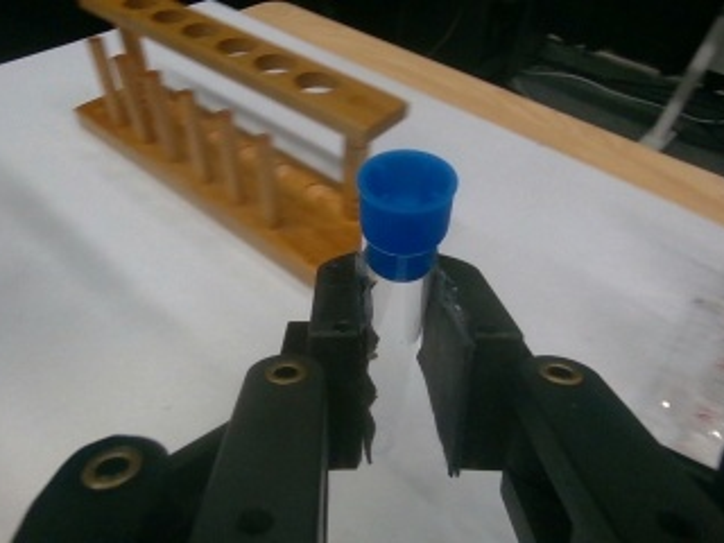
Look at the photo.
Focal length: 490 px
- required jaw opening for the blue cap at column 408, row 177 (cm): 1.2
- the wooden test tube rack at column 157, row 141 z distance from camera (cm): 32.9
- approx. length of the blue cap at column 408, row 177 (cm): 2.0
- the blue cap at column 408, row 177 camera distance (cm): 6.9
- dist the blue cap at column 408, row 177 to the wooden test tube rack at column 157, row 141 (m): 0.302
